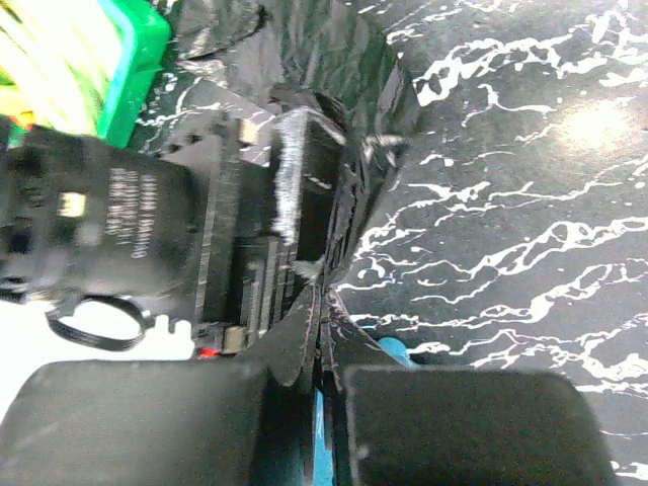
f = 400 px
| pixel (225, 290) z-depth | 14.5 cm. |
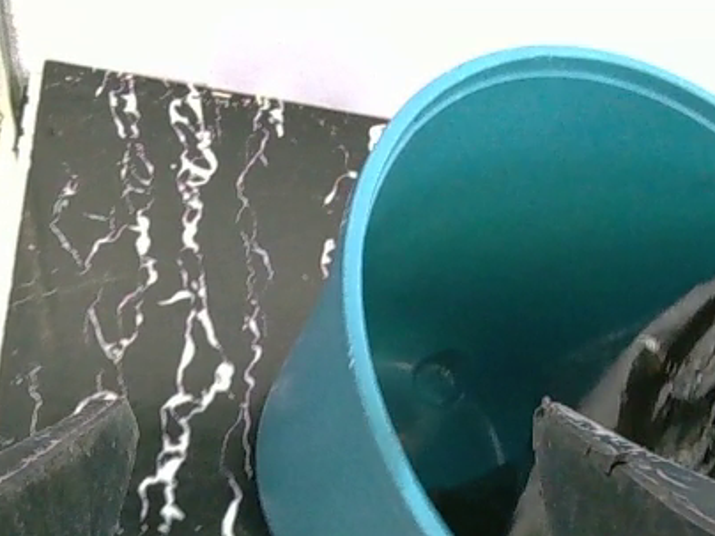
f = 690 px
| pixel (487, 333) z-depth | 46.7 cm. |
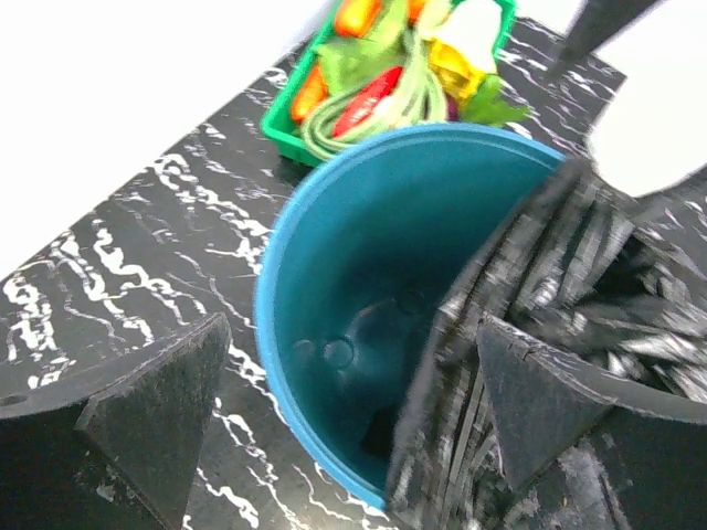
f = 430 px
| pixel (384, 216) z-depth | 38.0 cm. |
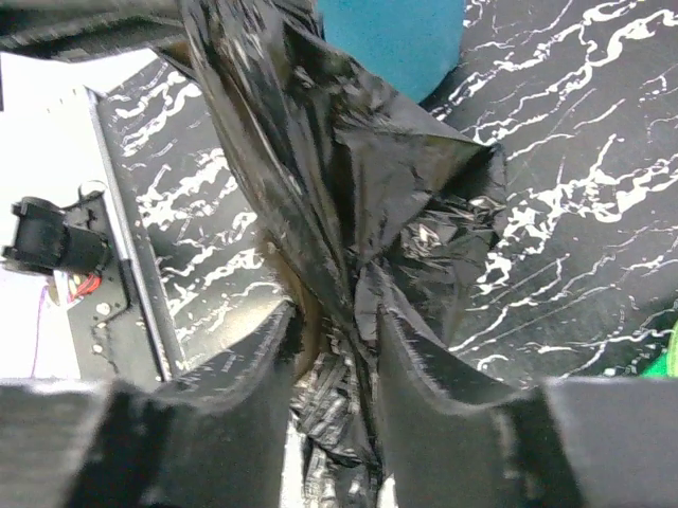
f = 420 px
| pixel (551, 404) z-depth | 3.3 cm. |
